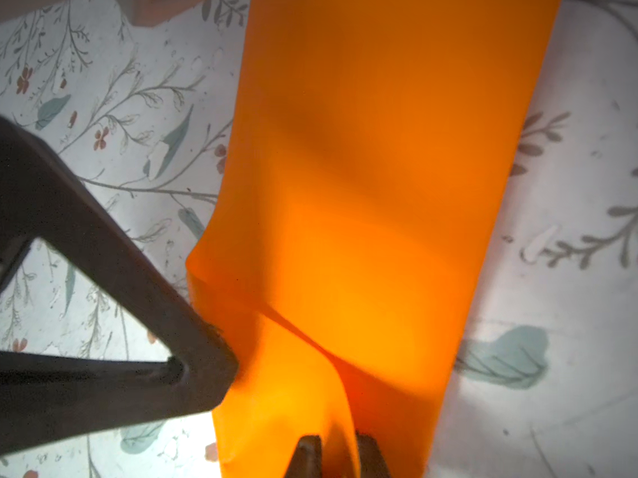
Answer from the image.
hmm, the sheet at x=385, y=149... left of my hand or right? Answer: For alignment with the sheet at x=385, y=149, the direction of travel is right.
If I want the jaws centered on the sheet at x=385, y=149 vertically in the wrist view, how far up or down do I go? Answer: Measured in the wrist cam image, the sheet at x=385, y=149's vertical distance from the end effector's aim line is 61 mm up.
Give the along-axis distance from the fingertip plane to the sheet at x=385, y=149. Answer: The along-axis distance from the fingertips to the sheet at x=385, y=149 works out to 48 mm.
